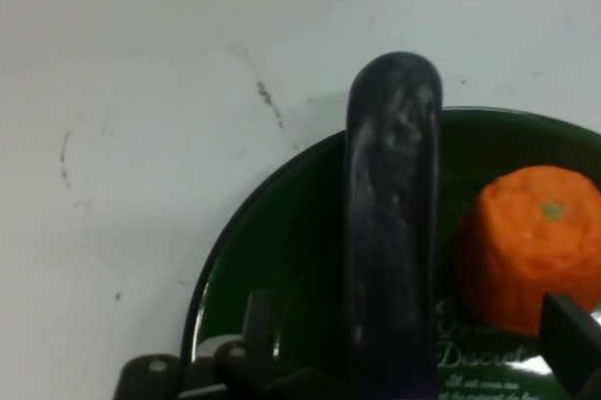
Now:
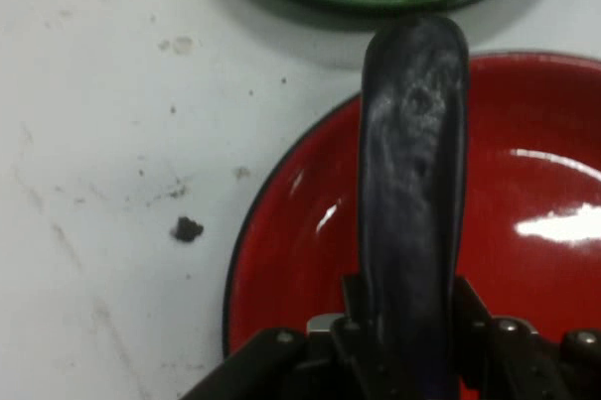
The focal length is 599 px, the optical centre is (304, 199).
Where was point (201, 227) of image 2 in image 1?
out of view
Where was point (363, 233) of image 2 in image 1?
moved
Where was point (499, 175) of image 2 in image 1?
out of view
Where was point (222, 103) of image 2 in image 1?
out of view
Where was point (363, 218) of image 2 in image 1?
moved
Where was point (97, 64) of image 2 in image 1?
out of view
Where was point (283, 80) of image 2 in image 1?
out of view
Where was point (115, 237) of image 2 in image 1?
out of view
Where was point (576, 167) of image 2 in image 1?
out of view
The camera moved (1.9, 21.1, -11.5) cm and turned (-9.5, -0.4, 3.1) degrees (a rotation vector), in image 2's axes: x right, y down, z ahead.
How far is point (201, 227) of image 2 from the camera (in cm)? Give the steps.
Match in image 1: out of view, so can't triangulate
Depth ~ 30.3 cm
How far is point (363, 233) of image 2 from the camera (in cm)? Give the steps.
Match in image 1: it moved, so can't triangulate
Depth ~ 16.8 cm
